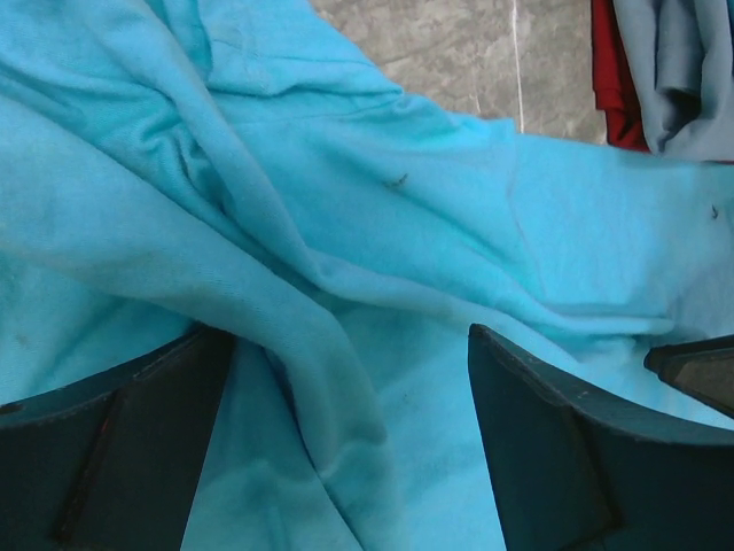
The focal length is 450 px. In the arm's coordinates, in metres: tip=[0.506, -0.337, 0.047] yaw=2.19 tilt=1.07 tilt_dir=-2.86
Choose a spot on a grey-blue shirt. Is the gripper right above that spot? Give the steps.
Grey-blue shirt: at (688, 70)
Spot straight below the gripper: (345, 331)
Error right in the picture ≈ 0.192 m
Error up in the picture ≈ 0.140 m
Picture right, in the arm's axes = (cos(yaw), sin(yaw)) = (cos(2.19), sin(2.19)) = (-0.580, 0.814)
Picture up, in the arm's axes = (-sin(yaw), cos(yaw)) = (-0.814, -0.580)
Move = error right × picture right + error up × picture up = 0.192 × (-0.580, 0.814) + 0.140 × (-0.814, -0.580) = (-0.225, 0.075) m
Target = tip + move = (0.506, -0.337) + (-0.225, 0.075) = (0.281, -0.262) m
Distance to move = √((-0.225)² + 0.075²) = 0.237 m
Lined up (within 0.02 m)? 0.237 ≥ 0.02, so no
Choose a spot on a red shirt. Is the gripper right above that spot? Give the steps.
Red shirt: at (615, 70)
Spot straight below the gripper: (345, 331)
Error right in the picture ≈ 0.180 m
Error up in the picture ≈ 0.152 m
Picture right, in the arm's axes = (cos(yaw), sin(yaw)) = (cos(2.19), sin(2.19)) = (-0.580, 0.814)
Picture up, in the arm's axes = (-sin(yaw), cos(yaw)) = (-0.814, -0.580)
Move = error right × picture right + error up × picture up = 0.180 × (-0.580, 0.814) + 0.152 × (-0.814, -0.580) = (-0.228, 0.058) m
Target = tip + move = (0.506, -0.337) + (-0.228, 0.058) = (0.278, -0.279) m
Distance to move = √((-0.228)² + 0.058²) = 0.235 m
Lined up (within 0.02 m)? 0.235 ≥ 0.02, so no
